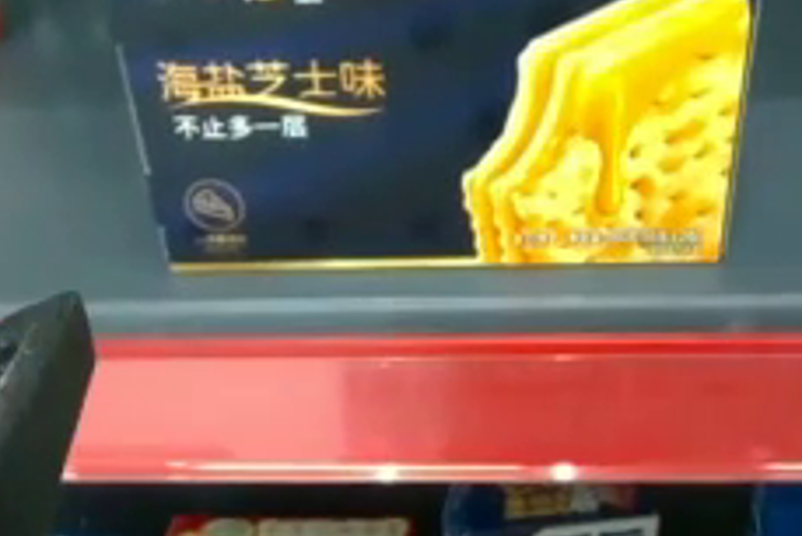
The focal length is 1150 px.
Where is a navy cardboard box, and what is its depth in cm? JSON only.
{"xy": [429, 57], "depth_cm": 29.3}
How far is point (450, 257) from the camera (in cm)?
33.0
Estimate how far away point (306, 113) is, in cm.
30.4
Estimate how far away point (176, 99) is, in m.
0.30
